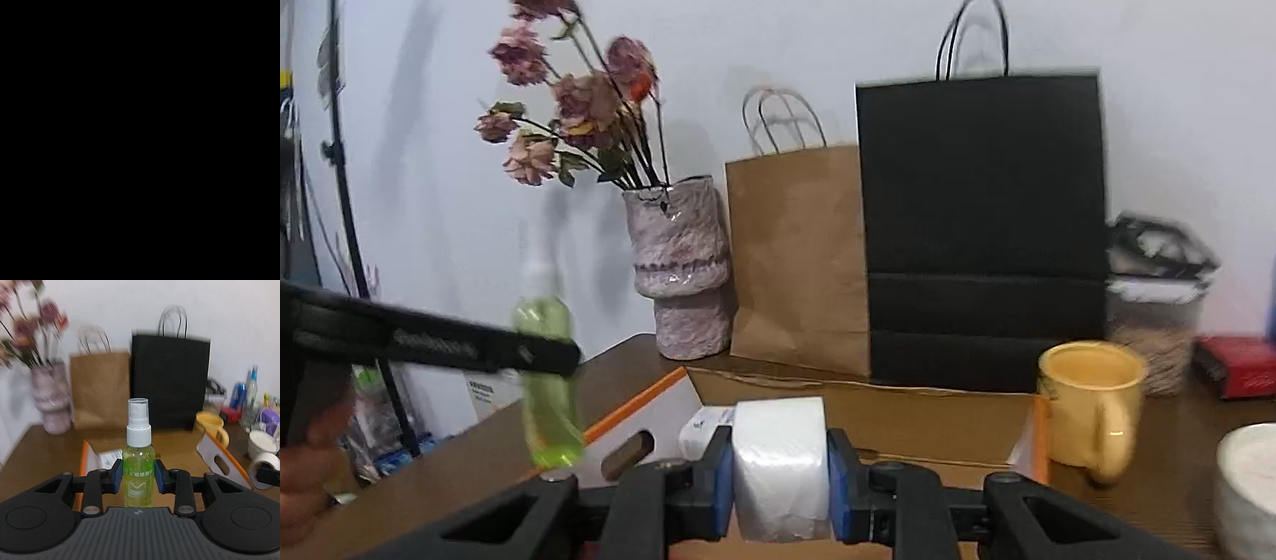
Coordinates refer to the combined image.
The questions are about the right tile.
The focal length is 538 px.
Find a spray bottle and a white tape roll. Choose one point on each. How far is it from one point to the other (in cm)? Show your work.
Spray bottle: pixel (553, 419), depth ≈ 22.6 cm
White tape roll: pixel (781, 468), depth ≈ 11.4 cm
Offset in the image plane ≈ 10.5 cm
Depth offset = 22.6 − 11.4 = 11.2 cm
Straight-line distance = √(offset in the image plane² + depth offset²) = √(10.5² + 11.2²) = 15.4 cm
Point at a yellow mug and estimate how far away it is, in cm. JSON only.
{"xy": [1093, 407], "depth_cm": 36.4}
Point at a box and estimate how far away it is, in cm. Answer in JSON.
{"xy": [888, 429], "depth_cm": 44.5}
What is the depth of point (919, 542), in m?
0.07
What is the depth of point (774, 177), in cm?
65.3
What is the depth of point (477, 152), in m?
1.00
